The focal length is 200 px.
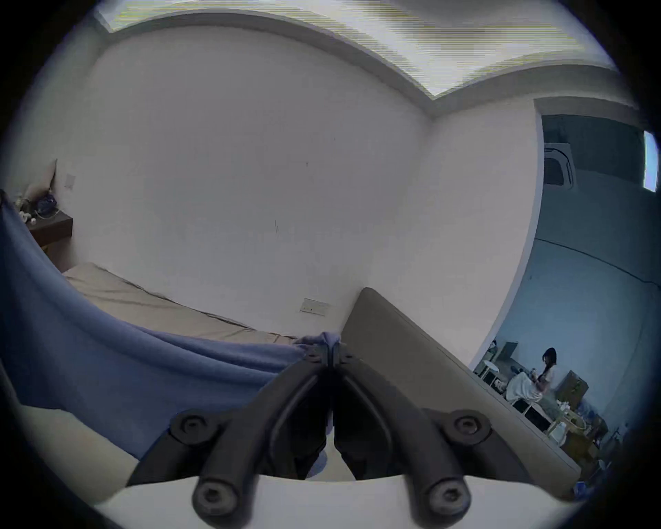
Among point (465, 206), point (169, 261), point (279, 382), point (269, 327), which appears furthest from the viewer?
point (269, 327)

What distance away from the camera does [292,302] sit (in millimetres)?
1159

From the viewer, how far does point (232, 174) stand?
2.877 feet

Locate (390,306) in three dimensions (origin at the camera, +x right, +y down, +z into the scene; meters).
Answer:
(0.320, 0.219, 0.997)

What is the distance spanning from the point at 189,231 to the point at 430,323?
1.295 meters

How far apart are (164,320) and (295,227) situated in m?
0.900

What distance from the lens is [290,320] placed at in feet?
3.895

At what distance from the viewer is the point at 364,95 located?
927 mm

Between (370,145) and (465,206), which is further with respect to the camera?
(370,145)

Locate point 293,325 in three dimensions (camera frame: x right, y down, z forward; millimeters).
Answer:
(-239, 390, 1203)

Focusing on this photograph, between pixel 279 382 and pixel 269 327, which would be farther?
pixel 269 327

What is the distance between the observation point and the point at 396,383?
72.3cm

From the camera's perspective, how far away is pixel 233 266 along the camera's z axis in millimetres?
1007

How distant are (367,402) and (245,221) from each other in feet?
3.468

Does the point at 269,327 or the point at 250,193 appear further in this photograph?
the point at 269,327

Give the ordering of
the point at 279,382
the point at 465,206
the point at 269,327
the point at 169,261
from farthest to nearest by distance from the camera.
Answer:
the point at 269,327, the point at 169,261, the point at 465,206, the point at 279,382

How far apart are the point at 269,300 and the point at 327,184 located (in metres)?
0.750

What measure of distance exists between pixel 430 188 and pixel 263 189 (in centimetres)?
95.5

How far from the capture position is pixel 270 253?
3.442 ft

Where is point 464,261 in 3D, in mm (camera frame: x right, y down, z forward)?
(568, -13, 704)

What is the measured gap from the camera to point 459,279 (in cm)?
70.3

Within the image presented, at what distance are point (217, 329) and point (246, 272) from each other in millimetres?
375

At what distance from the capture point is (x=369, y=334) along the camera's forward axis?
1.036m
